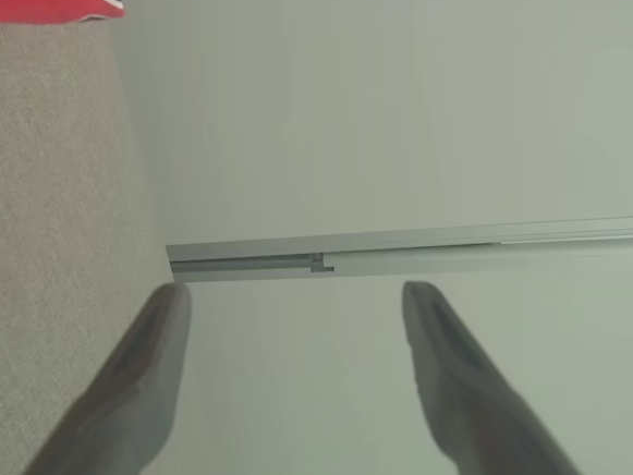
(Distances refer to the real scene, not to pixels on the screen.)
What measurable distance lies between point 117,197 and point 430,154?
1.587 feet

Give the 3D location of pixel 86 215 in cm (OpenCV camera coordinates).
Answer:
(-12.4, -1.2, 28.7)

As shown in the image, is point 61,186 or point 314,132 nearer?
point 61,186

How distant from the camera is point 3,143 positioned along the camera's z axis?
219 millimetres

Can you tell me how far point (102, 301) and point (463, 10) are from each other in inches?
21.73

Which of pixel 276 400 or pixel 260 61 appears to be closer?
pixel 260 61

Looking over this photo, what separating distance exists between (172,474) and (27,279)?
0.741 ft

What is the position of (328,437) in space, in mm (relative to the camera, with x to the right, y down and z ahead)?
(22, 360, 950)

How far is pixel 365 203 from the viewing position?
0.756 m

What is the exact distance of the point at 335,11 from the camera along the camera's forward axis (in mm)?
650

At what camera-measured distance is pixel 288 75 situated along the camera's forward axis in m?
0.682

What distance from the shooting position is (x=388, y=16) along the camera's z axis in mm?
654

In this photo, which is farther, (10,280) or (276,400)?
(276,400)

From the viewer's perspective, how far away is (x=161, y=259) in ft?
1.431

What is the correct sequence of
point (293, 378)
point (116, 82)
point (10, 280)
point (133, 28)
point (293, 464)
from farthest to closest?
point (293, 464) → point (293, 378) → point (133, 28) → point (116, 82) → point (10, 280)

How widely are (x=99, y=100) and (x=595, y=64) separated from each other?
1.983ft

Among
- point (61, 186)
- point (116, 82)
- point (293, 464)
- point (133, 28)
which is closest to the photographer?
point (61, 186)

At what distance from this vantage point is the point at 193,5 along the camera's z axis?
25.51 inches

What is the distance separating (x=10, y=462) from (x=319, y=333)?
0.671 meters

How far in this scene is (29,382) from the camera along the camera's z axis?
0.219m

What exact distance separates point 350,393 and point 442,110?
488mm

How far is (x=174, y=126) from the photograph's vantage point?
0.710 metres

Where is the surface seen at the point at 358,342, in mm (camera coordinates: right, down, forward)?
(69, 171, 863)
